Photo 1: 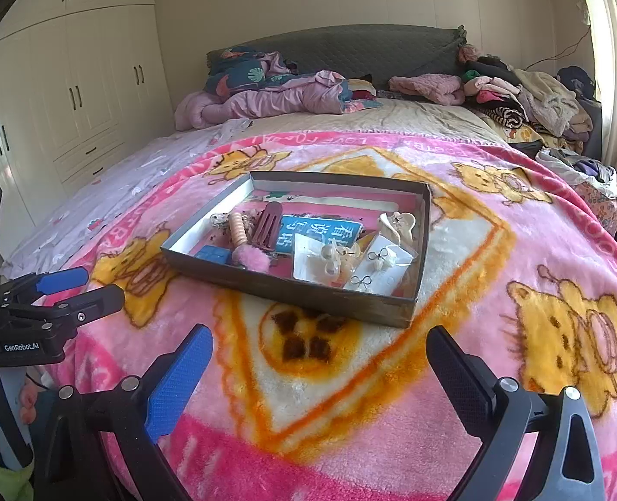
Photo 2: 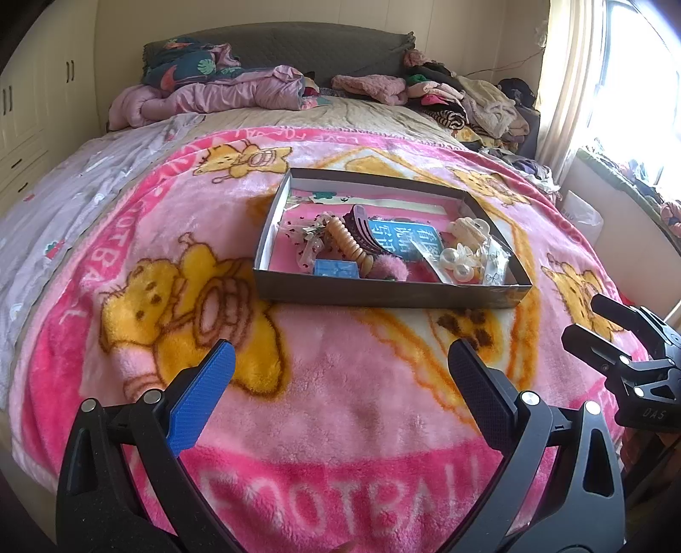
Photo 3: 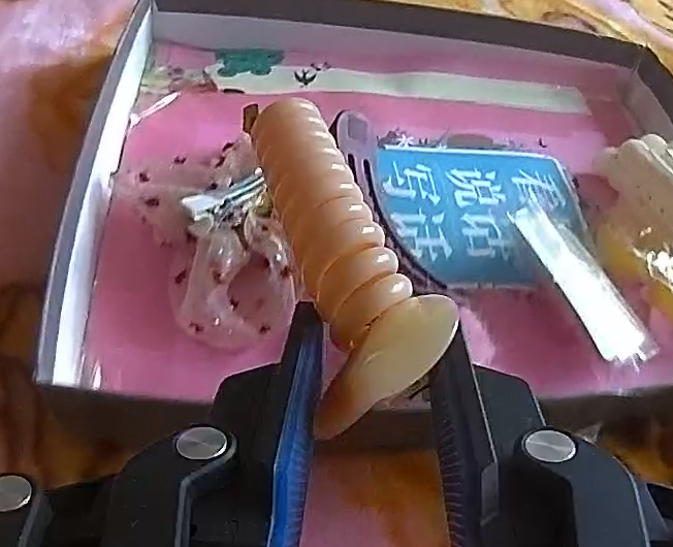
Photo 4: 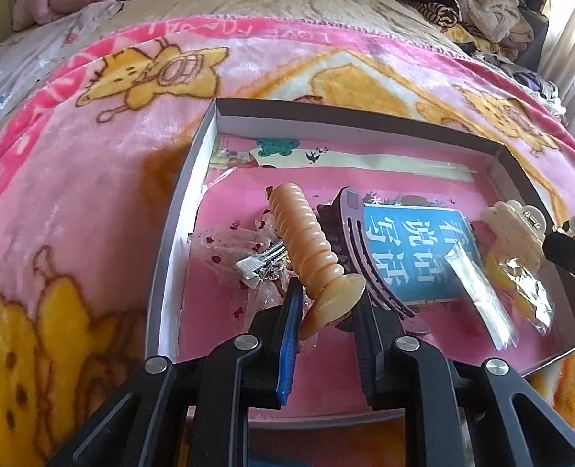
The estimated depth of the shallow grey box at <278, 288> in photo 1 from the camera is 24 centimetres.
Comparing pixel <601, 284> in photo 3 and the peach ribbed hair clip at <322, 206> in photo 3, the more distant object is pixel <601, 284> in photo 3.
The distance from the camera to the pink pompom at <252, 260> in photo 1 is 27 centimetres.
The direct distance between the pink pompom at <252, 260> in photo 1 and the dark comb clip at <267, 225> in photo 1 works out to 8 centimetres.
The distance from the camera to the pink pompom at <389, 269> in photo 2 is 24 centimetres.
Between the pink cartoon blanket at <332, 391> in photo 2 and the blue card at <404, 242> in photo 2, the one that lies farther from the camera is the blue card.
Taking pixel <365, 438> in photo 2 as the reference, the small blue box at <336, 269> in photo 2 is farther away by 8 centimetres.
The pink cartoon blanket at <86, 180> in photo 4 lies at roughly 21 centimetres from the camera.
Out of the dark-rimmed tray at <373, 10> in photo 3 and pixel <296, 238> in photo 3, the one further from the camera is the dark-rimmed tray at <373, 10> in photo 3.
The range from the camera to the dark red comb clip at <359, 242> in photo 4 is 18 centimetres.
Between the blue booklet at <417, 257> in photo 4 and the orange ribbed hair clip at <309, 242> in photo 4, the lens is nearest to the orange ribbed hair clip.
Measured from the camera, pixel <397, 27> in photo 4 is 69 centimetres away.
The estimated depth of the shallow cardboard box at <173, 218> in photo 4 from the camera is 16 centimetres.
